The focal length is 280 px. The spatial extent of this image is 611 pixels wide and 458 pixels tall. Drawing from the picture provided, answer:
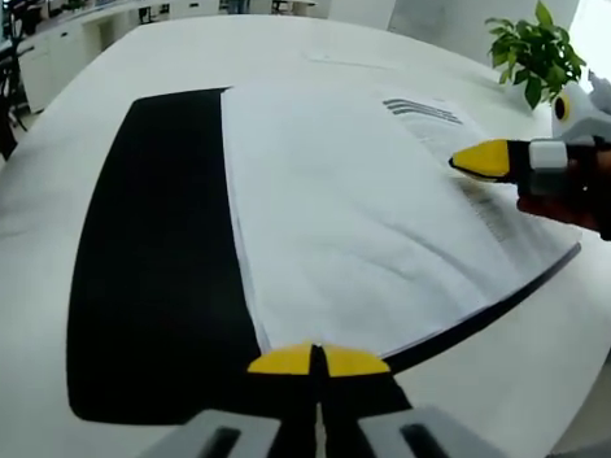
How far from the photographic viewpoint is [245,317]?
0.130 meters

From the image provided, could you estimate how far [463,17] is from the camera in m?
1.819

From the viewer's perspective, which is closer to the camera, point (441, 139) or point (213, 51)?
point (441, 139)

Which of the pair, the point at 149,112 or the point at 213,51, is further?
the point at 213,51

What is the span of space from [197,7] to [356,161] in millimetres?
2218

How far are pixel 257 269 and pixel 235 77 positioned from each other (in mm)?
286

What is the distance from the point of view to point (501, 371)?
12.2 centimetres

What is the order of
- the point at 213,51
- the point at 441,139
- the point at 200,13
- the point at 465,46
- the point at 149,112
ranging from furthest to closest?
1. the point at 465,46
2. the point at 200,13
3. the point at 213,51
4. the point at 441,139
5. the point at 149,112

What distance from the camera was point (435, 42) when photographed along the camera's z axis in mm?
2298

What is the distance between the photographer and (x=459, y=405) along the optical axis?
0.359 feet

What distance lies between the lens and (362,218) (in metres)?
0.177

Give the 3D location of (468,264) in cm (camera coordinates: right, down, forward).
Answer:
(11.1, 2.5, 16.2)

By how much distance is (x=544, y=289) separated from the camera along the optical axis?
166 millimetres

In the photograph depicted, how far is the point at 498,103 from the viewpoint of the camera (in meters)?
0.522

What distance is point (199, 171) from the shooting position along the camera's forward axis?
190 mm

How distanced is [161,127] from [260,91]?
0.406 feet

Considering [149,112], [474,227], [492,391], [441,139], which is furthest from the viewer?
[441,139]

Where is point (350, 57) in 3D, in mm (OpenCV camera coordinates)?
(85, -330, 449)

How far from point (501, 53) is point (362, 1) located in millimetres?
2263

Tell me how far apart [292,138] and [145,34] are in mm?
676

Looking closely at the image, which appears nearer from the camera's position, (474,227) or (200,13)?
(474,227)

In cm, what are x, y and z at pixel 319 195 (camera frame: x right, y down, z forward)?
(1.0, -2.3, 18.6)

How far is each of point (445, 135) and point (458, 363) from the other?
0.251 metres
